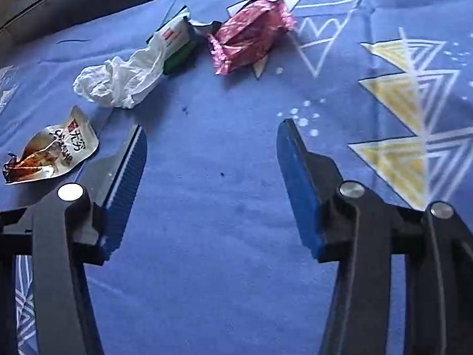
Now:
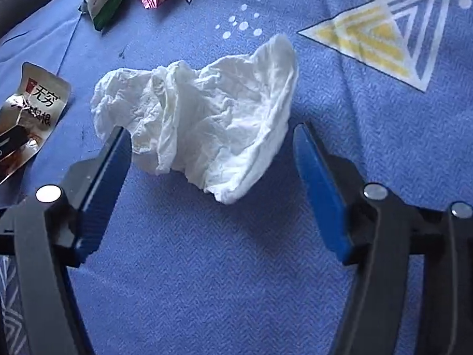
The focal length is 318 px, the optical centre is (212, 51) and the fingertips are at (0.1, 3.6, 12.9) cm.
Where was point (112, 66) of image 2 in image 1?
[173, 116]
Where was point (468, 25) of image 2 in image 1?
out of view
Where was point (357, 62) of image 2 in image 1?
[386, 186]
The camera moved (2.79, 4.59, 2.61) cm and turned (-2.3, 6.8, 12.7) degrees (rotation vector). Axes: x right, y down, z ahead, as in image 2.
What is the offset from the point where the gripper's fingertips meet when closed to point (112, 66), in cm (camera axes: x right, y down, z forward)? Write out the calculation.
Same point in image 1: (173, 116)
Lens distortion: small
Without the rotation = (173, 116) rotated by (2.3, -6.8, -12.7) degrees = (149, 115)
Disparity in y = 115 − 66 = 49 px
Pixels from centre = 115 − 51 = 64 px
Depth = (focal length × move down − pixels from centre × move ahead) ÷ disparity = (318 × 4.59 − 64 × 2.61) ÷ 49 = (1459.62 − 167.04) ÷ 49 = 1292.58 ÷ 49 = 26.4 cm
Right of the camera ≈ -8.6 cm
Down from the camera ≈ 1.3 cm
From the fingertips = (right, down, depth) − fingertips = (-8.6, 1.3, 26.4) − (0.1, 3.6, 12.9) = (-8.7, -2.3, 13.5) cm
Between the fingers? no
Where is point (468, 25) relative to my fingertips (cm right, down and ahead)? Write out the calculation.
Same point in image 1: out of view, so can't triangulate
Depth by eye ≈ 11.6 cm
Right of the camera ≈ 12.4 cm
Down from the camera ≈ -1.3 cm
From the fingertips = (right, down, depth) − fingertips = (12.4, -1.3, 11.6) − (0.1, 3.6, 12.9) = (12.3, -4.9, -1.3) cm
Between the fingers? no
